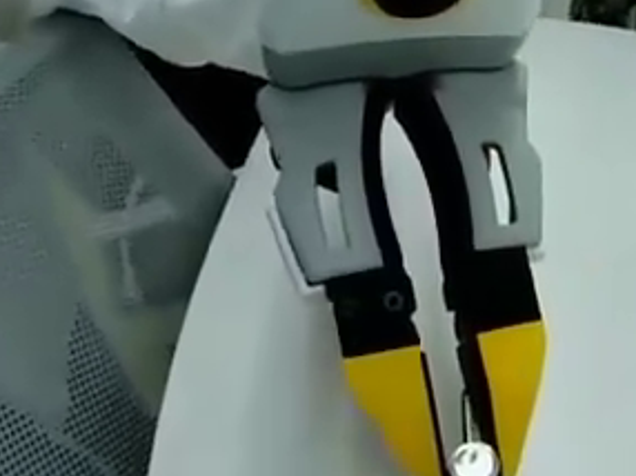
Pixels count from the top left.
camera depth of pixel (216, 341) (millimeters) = 232
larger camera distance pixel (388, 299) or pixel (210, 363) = pixel (210, 363)
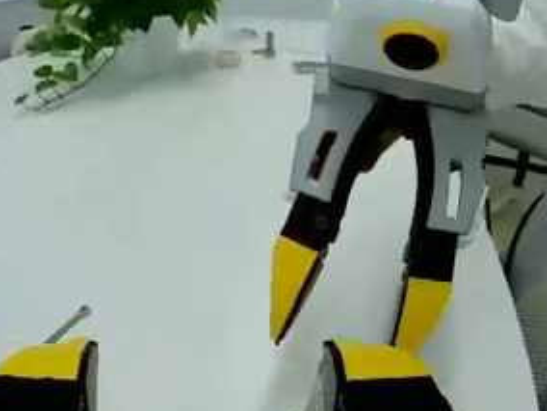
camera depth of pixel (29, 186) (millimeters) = 392
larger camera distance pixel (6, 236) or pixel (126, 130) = pixel (126, 130)
